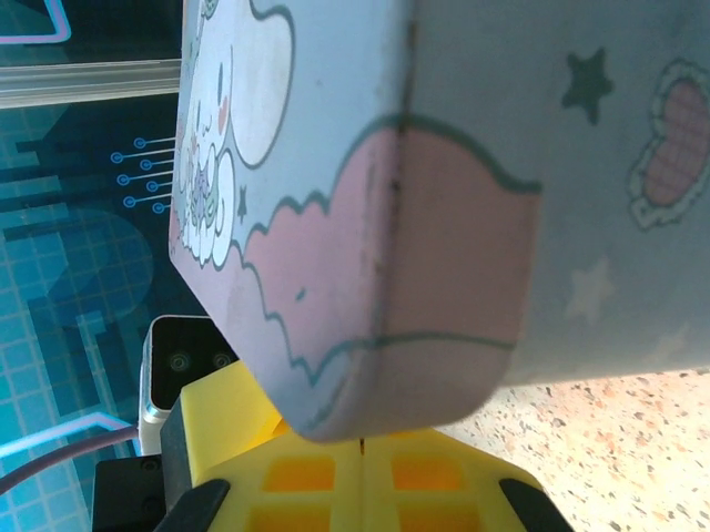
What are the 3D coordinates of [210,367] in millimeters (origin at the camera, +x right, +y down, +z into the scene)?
(-62, 41, 185)

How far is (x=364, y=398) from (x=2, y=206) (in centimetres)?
77.2

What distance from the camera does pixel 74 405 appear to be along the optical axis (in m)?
0.625

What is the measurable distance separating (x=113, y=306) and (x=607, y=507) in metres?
0.687

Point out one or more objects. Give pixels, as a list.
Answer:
- tin (466, 166)

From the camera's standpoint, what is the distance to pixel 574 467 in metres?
0.157

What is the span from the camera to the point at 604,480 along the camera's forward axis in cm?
14.6

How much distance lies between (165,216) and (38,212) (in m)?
0.174

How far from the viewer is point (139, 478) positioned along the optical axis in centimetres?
14.5

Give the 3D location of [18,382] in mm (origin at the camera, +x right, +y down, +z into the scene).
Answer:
(-475, 158, 602)

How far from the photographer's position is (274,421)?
0.099m

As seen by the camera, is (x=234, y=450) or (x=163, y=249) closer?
(x=234, y=450)

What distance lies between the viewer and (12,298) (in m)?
0.611

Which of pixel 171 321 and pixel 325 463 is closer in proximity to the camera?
pixel 325 463

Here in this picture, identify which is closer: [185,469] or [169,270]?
[185,469]

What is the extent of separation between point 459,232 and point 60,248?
29.38 inches

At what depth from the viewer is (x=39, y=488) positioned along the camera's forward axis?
0.596 meters

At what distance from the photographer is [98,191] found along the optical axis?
669 mm
